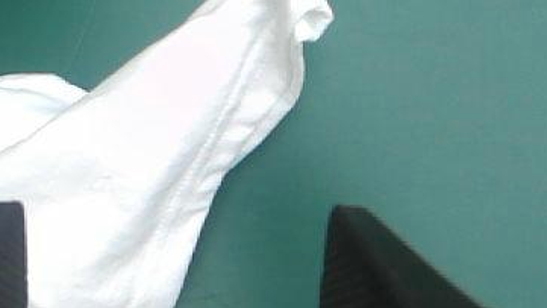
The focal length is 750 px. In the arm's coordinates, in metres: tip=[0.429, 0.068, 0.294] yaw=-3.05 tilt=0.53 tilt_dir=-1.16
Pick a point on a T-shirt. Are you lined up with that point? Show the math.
T-shirt: at (138, 141)
Spot straight below the gripper: (252, 202)
Error right in the image: about -0.044 m
Error up in the image: about 0.025 m
Image right, in the arm's axes = (cos(yaw), sin(yaw)) = (cos(-3.05), sin(-3.05)) = (-0.996, -0.091)
Image up, in the arm's axes = (-sin(yaw), cos(yaw)) = (0.091, -0.996)
Move = error right * image right + error up * image up = -0.044 * (-0.996, -0.091) + 0.025 * (0.091, -0.996) = (0.046, -0.021) m
Goal = tip + move = (0.429, 0.068) + (0.046, -0.021) = (0.475, 0.047) m
Distance to move = sqrt(0.046^2 + (-0.021)^2) = 0.051 m
Lined up (within 0.02 m)? 0.051 >= 0.02, so no
